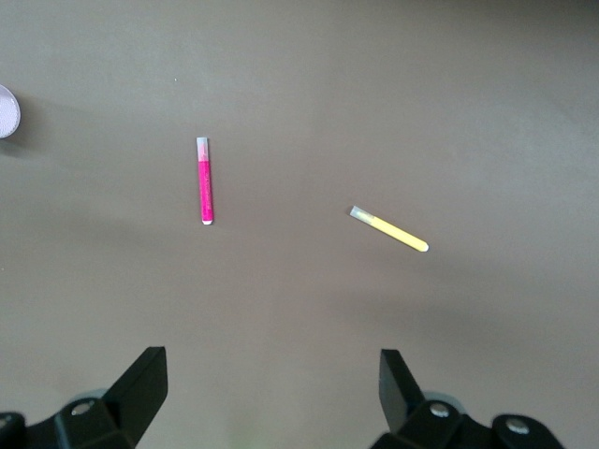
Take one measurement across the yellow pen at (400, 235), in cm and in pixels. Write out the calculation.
True size ~ 13.3 cm
Edge pixels: (352, 210), (427, 249)
Size in the image = sqrt((427 - 352)**2 + (249 - 210)**2) = 85 px
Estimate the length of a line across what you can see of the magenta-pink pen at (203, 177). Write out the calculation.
True size ~ 13.0 cm
Edge pixels: (201, 137), (207, 223)
Size in the image = sqrt((207 - 201)**2 + (223 - 137)**2) = 86 px
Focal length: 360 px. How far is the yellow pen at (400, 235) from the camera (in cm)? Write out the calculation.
Depth = focal length * true size / size in the image = 360 * 13.3 / 85 = 56.3 cm
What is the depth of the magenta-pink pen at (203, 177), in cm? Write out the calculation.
Depth = focal length * true size / size in the image = 360 * 13.0 / 86 = 54.4 cm
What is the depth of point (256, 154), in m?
0.55
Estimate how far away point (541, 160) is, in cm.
53.2
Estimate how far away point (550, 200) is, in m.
0.54
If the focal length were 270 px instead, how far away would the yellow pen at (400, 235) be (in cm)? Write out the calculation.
Depth = focal length * true size / size in the image = 270 * 13.3 / 85 = 42.2 cm
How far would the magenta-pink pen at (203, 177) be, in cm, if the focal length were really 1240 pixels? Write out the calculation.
Depth = focal length * true size / size in the image = 1240 * 13.0 / 86 = 187.4 cm
